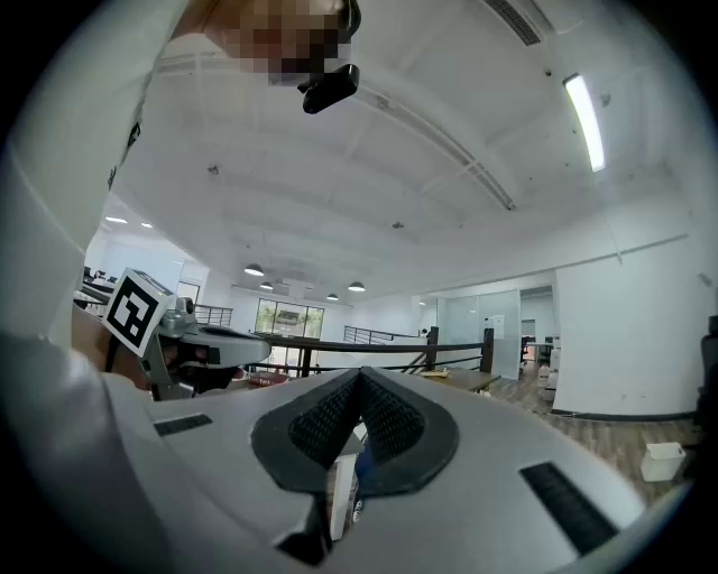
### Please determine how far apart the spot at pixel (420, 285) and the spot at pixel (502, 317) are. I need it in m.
2.64 m.

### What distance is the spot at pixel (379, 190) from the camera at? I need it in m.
3.07 m.

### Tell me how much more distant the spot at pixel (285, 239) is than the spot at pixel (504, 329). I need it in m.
1.22 m.

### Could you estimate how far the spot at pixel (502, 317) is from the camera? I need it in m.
4.00 m.

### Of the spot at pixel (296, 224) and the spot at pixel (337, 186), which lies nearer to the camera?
The spot at pixel (337, 186).

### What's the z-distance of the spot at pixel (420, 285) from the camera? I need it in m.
4.66 m.

